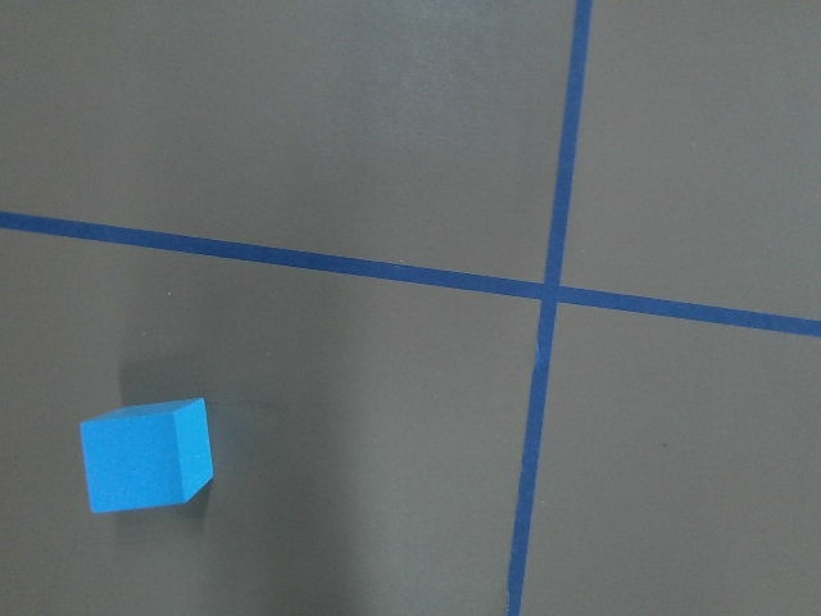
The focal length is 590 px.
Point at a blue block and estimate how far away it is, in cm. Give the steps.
Location: (146, 452)
Endpoints: (84, 463), (209, 448)
Size in pixels = √((209 − 84)² + (463 − 448)²) = 126 px
Physical size ≈ 6.6 cm
Distance from the camera = focal length × physical size / size in pixels = 590 × 6.6 / 126 = 30.9 cm
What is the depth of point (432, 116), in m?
0.365
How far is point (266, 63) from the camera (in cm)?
36.1
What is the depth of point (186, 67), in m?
0.360
